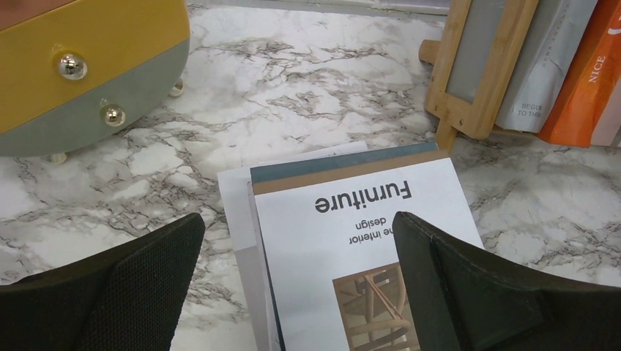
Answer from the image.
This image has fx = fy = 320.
<question>If the pink book at (600, 137) stays put and the white book at (326, 211) is nudged so they touch, which way is the white book at (326, 211) nudged, right or left, as the camera sees it?
Options: right | left</question>
<answer>right</answer>
<question>If this photo were cut into a left photo and a right photo, which one, left or right, would the pink book at (600, 137) mostly be missing from?
Options: left | right</question>
<answer>left</answer>
<question>If a robot that mixes up left and right were told to grab the one on the left in this view, which of the white book at (326, 211) or the orange book at (589, 83) would it grab?
Options: the white book | the orange book</question>
<answer>the orange book</answer>
